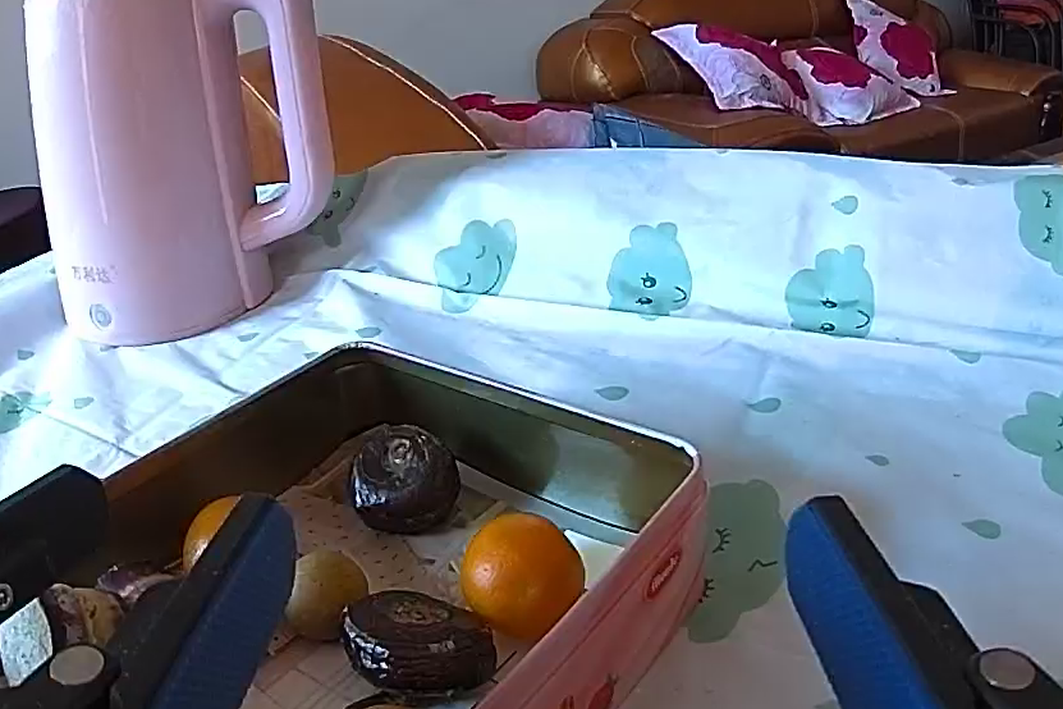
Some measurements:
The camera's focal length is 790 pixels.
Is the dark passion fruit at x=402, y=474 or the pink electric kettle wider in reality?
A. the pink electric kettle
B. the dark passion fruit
A
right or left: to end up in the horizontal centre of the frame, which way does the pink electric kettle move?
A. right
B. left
A
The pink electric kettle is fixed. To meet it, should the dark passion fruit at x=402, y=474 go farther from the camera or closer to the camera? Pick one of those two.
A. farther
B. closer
A
